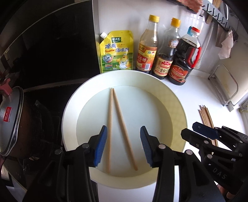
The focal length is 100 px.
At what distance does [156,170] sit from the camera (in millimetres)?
163

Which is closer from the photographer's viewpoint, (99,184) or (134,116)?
(99,184)

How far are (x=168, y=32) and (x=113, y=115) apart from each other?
0.314 m

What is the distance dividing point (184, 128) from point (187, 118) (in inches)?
4.83

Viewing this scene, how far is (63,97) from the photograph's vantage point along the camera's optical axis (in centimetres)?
30.4

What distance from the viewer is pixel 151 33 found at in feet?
0.756

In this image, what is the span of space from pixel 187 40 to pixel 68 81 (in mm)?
481

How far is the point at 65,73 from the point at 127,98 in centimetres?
26.0

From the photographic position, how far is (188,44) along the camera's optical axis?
0.714 ft

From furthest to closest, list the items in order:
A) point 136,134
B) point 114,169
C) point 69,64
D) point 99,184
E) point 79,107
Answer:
1. point 69,64
2. point 79,107
3. point 136,134
4. point 114,169
5. point 99,184

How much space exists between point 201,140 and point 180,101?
0.462ft

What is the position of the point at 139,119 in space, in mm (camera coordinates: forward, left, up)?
(247, -41, -42)

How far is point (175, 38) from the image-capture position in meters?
0.219

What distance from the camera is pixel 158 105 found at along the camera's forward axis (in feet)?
0.897

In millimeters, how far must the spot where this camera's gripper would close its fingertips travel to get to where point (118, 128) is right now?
105

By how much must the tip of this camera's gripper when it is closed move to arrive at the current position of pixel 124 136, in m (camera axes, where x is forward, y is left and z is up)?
(0.091, -0.002, -0.043)

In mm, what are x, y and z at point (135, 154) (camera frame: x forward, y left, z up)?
(198, -28, -116)

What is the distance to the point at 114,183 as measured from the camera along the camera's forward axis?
12.7 centimetres

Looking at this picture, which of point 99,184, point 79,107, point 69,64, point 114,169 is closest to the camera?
point 99,184

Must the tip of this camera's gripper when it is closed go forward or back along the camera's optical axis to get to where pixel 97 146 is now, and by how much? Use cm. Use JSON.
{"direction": "back", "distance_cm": 5.1}

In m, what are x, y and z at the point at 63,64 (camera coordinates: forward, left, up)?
(0.271, 0.217, 0.143)

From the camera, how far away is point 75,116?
0.737ft

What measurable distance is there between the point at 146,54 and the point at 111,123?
244 mm

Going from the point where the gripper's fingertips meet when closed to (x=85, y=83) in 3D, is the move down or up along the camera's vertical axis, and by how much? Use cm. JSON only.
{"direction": "up", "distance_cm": 9.0}

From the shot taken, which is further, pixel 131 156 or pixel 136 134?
pixel 136 134

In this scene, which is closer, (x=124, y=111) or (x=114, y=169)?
(x=114, y=169)

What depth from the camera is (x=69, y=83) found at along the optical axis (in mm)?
340
